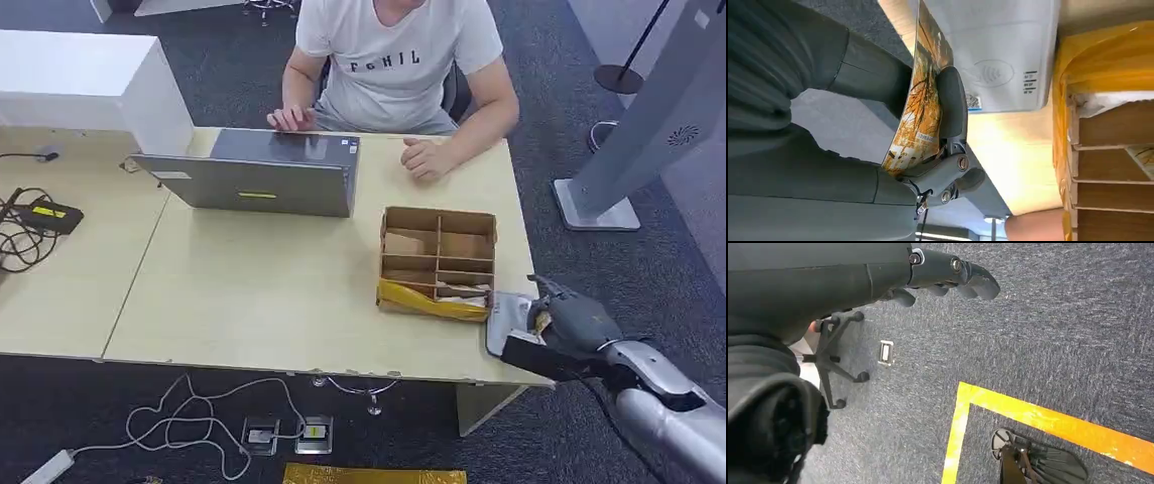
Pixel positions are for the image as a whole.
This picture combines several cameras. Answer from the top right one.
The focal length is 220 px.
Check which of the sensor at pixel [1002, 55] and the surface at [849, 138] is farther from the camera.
surface at [849, 138]
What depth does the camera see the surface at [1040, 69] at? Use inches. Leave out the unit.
5.9
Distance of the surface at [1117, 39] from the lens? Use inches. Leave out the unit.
4.9
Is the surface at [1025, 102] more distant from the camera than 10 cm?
yes
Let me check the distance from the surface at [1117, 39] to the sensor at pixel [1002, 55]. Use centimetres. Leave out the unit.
6.5
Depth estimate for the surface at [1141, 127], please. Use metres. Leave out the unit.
0.120
